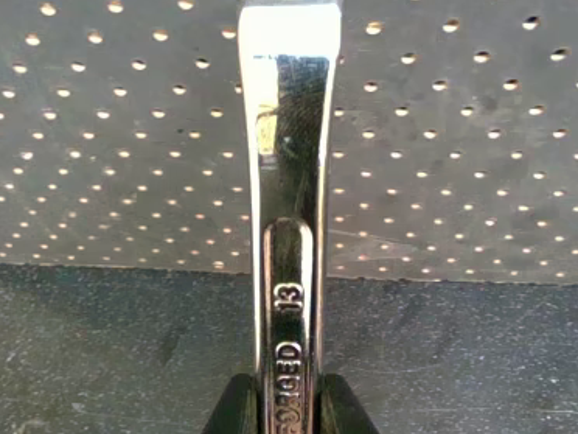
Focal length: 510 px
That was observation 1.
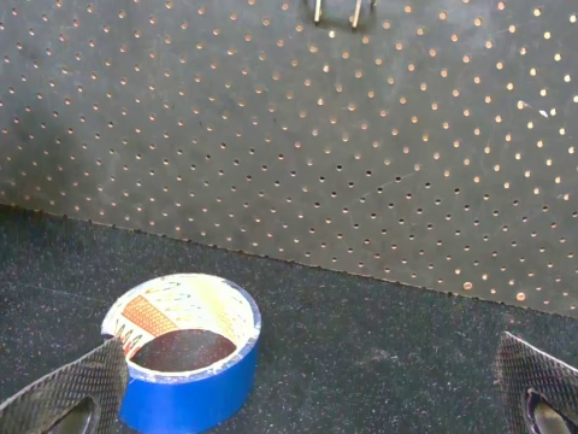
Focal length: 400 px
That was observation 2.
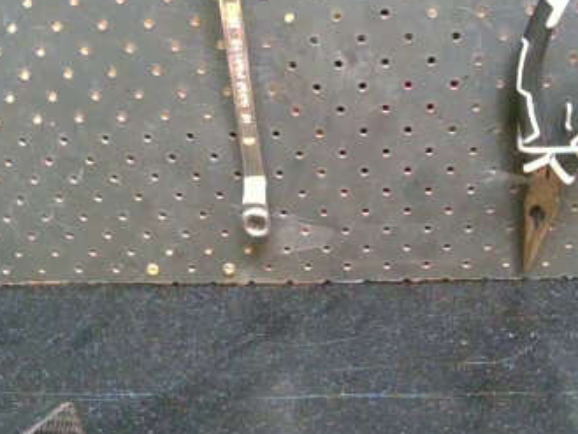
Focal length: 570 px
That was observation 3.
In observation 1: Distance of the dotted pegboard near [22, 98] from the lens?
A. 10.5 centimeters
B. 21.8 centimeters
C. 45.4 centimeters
B. 21.8 centimeters
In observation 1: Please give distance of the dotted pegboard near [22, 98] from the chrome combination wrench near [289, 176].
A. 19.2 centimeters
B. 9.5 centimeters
A. 19.2 centimeters
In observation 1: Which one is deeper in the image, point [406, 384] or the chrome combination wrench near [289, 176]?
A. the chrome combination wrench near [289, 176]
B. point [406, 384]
B. point [406, 384]
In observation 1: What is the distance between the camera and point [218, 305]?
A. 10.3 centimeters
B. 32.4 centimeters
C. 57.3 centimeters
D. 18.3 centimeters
B. 32.4 centimeters
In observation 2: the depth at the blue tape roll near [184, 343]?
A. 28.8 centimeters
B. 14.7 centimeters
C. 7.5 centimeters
A. 28.8 centimeters
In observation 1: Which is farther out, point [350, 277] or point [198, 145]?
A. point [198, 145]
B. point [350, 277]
B. point [350, 277]
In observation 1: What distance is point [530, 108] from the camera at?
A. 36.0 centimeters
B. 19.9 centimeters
B. 19.9 centimeters
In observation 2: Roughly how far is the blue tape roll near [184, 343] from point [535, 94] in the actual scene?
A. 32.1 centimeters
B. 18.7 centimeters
A. 32.1 centimeters
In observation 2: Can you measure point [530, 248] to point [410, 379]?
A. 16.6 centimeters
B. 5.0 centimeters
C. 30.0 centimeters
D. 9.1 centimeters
A. 16.6 centimeters
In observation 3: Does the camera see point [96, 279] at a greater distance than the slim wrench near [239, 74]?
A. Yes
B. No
A. Yes
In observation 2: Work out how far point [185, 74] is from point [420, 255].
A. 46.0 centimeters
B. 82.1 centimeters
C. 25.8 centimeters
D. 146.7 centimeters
C. 25.8 centimeters
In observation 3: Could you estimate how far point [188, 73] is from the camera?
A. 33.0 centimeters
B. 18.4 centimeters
A. 33.0 centimeters
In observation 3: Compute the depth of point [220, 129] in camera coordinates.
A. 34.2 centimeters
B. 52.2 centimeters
A. 34.2 centimeters
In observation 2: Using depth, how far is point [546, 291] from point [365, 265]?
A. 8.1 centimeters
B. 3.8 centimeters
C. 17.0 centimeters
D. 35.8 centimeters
C. 17.0 centimeters
